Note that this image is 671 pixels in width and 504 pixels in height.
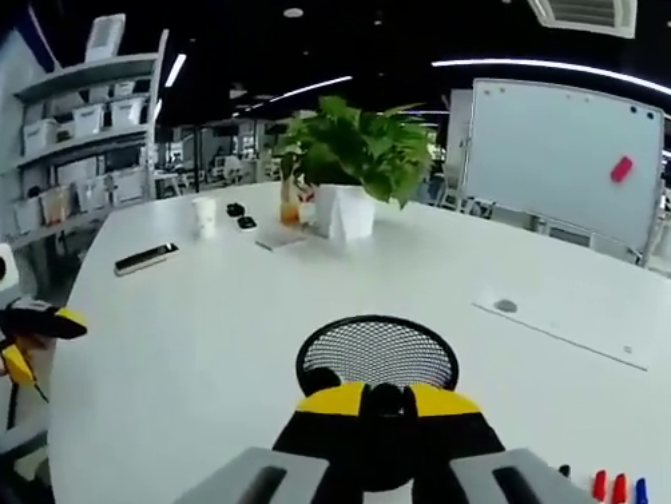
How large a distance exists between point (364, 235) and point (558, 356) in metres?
0.500

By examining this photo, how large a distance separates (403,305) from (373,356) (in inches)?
8.57

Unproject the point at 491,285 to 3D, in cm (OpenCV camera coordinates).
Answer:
(26.6, 5.7, 43.0)

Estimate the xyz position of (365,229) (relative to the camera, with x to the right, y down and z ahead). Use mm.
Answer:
(71, -54, 667)

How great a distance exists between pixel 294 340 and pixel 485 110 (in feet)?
4.079

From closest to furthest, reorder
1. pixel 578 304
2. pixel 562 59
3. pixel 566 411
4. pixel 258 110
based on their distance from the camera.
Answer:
pixel 566 411
pixel 578 304
pixel 562 59
pixel 258 110

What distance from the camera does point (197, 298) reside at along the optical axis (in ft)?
1.300

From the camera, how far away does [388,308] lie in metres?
0.377

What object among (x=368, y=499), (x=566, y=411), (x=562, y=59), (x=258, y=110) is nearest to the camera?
(x=368, y=499)

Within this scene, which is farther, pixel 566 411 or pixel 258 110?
pixel 258 110

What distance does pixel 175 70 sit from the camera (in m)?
3.314

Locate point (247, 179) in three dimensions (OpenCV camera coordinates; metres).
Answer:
(-1.780, -1.434, 5.340)

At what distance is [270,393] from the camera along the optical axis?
235mm

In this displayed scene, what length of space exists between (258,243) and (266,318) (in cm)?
30.6

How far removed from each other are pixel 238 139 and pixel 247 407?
575.1cm

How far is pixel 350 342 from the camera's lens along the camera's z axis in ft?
0.581

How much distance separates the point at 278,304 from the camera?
389 millimetres

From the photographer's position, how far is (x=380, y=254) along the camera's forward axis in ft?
1.862

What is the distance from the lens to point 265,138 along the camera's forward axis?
5.262 metres

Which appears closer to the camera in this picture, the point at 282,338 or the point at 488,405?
the point at 488,405

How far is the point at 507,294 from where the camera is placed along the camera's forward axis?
1.299 feet

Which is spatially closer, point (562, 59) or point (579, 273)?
point (579, 273)

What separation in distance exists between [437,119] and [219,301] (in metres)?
5.228
